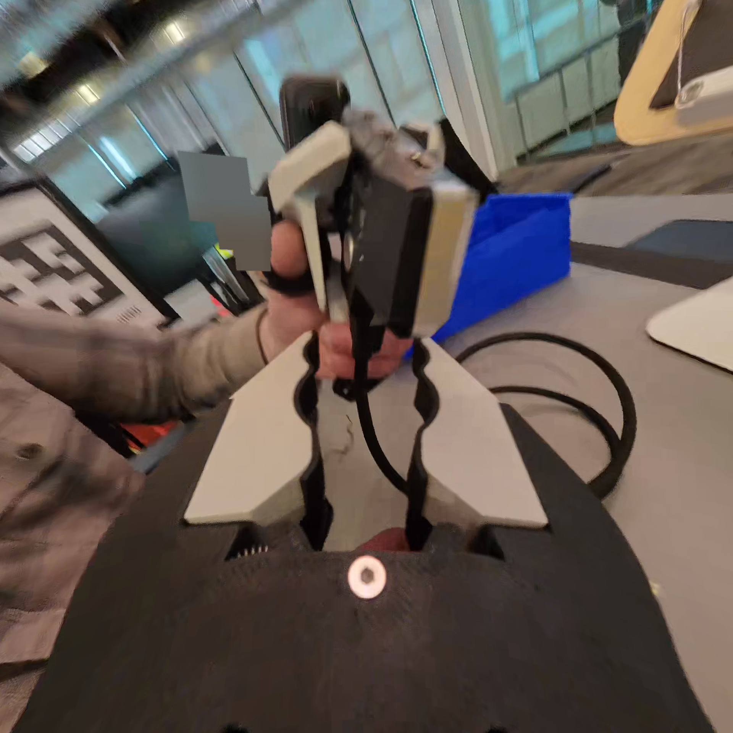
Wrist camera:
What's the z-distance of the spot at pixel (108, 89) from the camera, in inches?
Roughly 126.7 in.

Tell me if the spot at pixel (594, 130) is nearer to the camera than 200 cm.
no

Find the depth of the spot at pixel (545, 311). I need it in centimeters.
That's 38.8 cm.

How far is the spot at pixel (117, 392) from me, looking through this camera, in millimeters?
Estimated at 334 mm.

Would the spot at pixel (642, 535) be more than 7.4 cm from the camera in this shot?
yes

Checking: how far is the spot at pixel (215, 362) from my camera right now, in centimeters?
Roughly 31.9 cm from the viewpoint.

